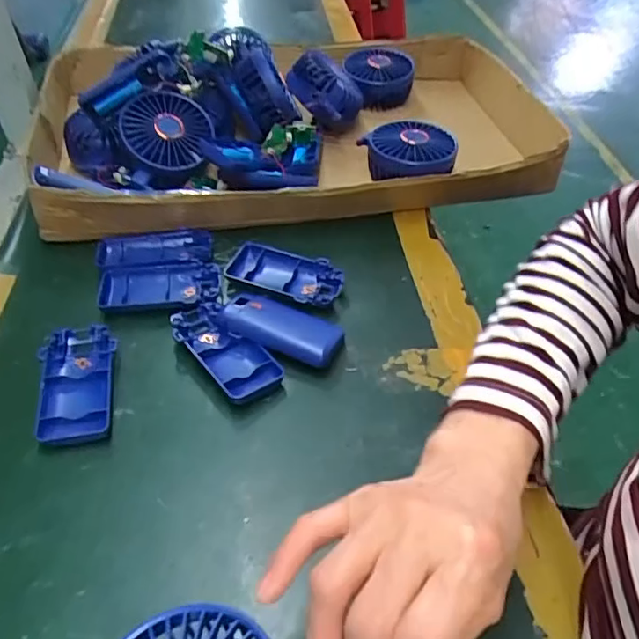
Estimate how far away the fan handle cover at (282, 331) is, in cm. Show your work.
Edge pixels: (225, 305), (339, 352)
True size ≈ 9.2 cm
Apparent size = √((339 − 225)² + (352 − 305)²) = 123 px
Focal length ≈ 550 px
Depth = focal length × true size ÷ apparent size = 550 × 9.2 ÷ 123 = 41.1 cm
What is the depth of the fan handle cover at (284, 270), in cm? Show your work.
Edge pixels: (228, 262), (343, 288)
True size ≈ 9.9 cm
Apparent size = √((343 − 228)² + (288 − 262)²) = 118 px
Depth = focal length × true size ÷ apparent size = 550 × 9.9 ÷ 118 = 46.1 cm
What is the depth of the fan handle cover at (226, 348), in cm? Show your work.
Edge pixels: (189, 310), (265, 395)
True size ≈ 8.2 cm
Apparent size = √((265 − 189)² + (395 − 310)²) = 114 px
Depth = focal length × true size ÷ apparent size = 550 × 8.2 ÷ 114 = 39.6 cm
